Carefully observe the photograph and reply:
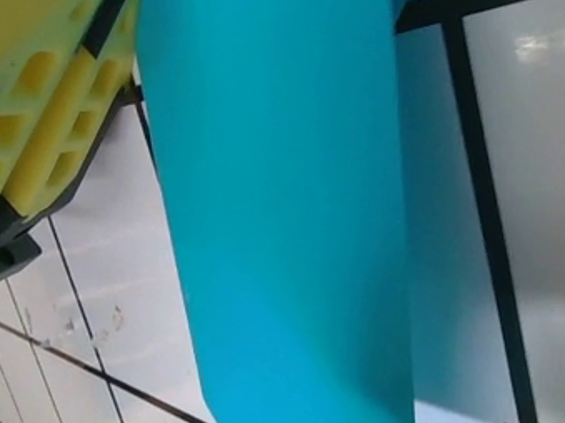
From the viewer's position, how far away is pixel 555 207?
0.084 m

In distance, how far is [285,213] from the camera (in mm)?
124

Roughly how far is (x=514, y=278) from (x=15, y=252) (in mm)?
129

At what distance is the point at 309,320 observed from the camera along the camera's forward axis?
0.129 m

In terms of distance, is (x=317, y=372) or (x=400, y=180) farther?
(x=317, y=372)

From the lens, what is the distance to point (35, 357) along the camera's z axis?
1.149 ft

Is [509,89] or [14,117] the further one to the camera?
[14,117]

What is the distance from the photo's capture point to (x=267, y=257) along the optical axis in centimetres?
13.5

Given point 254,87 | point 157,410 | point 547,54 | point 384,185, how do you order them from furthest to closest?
1. point 157,410
2. point 254,87
3. point 384,185
4. point 547,54

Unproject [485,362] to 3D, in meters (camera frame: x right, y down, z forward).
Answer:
(0.033, 0.024, 0.103)

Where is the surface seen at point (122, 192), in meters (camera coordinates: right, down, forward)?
(-0.045, -0.005, 0.195)

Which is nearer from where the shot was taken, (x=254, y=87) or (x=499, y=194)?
(x=499, y=194)

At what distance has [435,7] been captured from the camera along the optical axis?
0.089 m

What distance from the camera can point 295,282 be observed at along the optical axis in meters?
0.129

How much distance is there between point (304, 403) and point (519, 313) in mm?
61

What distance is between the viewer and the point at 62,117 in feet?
0.480

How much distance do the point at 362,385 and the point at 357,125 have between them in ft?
0.162

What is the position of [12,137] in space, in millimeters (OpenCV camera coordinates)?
(-50, -14, 129)

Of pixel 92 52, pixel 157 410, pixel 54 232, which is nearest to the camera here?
pixel 92 52

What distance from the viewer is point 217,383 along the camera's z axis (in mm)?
173

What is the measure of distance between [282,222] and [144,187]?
0.219ft

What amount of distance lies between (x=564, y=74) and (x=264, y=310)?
84 millimetres
